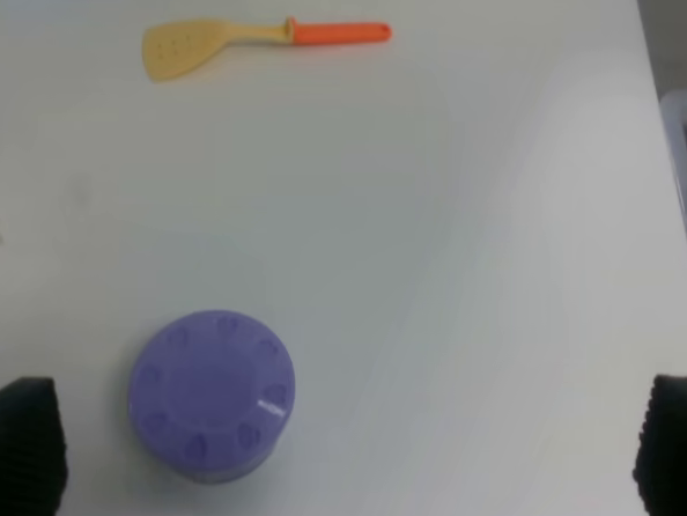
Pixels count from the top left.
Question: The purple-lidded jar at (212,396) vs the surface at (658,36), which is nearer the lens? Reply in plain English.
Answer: The purple-lidded jar at (212,396), it seems.

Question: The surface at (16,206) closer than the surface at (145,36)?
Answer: yep

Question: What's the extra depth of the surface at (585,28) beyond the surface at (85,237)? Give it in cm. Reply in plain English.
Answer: by 14.3 cm

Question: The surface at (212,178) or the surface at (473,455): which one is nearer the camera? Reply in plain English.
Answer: It's the surface at (473,455).

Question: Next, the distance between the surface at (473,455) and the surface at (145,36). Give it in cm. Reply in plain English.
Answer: That's roughly 35.3 cm.

